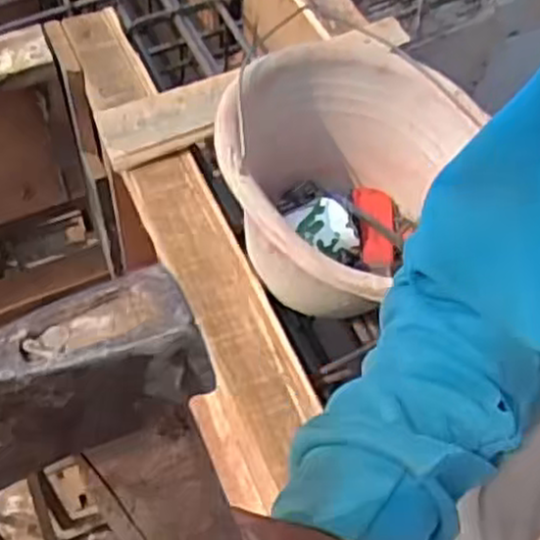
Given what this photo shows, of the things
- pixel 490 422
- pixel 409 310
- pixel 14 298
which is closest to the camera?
pixel 490 422

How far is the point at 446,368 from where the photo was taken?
38.4 centimetres

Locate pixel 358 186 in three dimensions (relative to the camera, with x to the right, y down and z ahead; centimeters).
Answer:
(9.1, -8.9, 81.2)

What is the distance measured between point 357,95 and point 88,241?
59.2 centimetres

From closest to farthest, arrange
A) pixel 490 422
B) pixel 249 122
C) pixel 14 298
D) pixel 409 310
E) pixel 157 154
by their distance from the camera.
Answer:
1. pixel 490 422
2. pixel 409 310
3. pixel 249 122
4. pixel 157 154
5. pixel 14 298

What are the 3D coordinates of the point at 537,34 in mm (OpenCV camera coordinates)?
(513, -459, 1532)

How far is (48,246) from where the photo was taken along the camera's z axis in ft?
3.820

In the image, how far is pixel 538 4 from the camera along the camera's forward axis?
147.3cm

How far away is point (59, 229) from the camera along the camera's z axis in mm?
1152

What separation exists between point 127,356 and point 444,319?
0.271m

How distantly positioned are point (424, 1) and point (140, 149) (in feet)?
2.396

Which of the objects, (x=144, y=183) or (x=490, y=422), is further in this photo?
(x=144, y=183)

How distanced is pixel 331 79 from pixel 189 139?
0.173 m

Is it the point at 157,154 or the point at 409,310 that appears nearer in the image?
the point at 409,310

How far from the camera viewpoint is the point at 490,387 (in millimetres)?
379

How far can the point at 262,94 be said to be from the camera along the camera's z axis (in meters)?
0.705

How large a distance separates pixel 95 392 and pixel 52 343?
0.55 inches

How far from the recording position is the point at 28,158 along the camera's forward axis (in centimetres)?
112.5

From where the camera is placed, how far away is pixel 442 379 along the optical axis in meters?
0.380

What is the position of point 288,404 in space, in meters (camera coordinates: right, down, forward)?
(0.014, 0.115, 0.663)

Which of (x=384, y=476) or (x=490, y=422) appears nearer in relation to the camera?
(x=384, y=476)

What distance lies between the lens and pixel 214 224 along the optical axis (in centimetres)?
77.9

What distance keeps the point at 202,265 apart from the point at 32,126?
0.485 m
